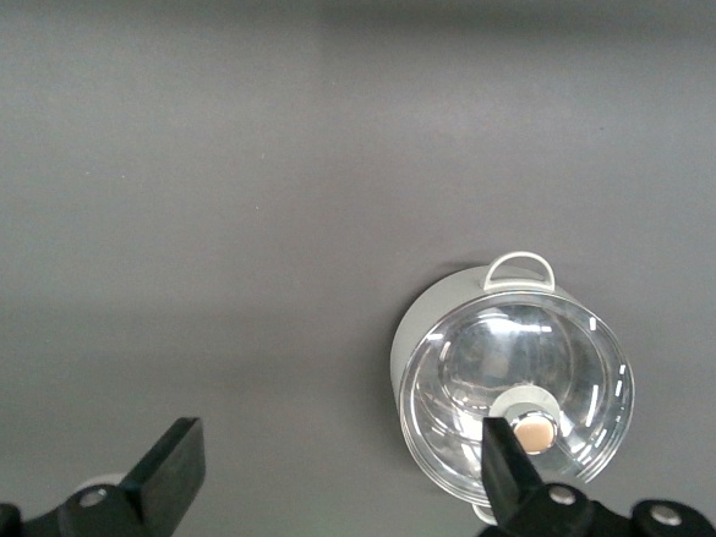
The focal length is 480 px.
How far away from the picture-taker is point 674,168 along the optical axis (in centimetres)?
55.5

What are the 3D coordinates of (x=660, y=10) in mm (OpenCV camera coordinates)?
(340, -291, 522)

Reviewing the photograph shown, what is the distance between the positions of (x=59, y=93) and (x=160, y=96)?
0.119 metres

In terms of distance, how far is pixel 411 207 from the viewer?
569 mm

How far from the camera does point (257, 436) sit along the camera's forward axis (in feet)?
2.066

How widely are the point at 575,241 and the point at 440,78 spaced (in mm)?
255

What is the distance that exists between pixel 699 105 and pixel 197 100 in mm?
584

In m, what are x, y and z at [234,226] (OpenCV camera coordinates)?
(-0.150, -0.051, 0.577)

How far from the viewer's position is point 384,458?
63.4 cm

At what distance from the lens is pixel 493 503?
0.438 ft

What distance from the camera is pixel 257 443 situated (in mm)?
632

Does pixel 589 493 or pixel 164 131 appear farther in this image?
pixel 589 493

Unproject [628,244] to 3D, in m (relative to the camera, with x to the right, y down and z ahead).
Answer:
(0.332, -0.030, 0.573)

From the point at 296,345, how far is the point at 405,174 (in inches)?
9.96

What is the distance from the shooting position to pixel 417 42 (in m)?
0.533

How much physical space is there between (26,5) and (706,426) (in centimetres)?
98.2

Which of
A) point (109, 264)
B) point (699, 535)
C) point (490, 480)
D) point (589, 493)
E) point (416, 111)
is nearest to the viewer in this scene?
point (699, 535)

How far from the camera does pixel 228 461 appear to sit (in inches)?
25.09

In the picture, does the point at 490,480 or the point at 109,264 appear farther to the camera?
the point at 109,264

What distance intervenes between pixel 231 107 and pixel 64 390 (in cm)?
42.8

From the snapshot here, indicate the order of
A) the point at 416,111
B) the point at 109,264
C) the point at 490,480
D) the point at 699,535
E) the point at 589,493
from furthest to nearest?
the point at 589,493, the point at 109,264, the point at 416,111, the point at 490,480, the point at 699,535

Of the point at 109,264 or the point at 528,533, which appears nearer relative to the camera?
the point at 528,533

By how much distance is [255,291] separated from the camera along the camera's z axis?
592 mm
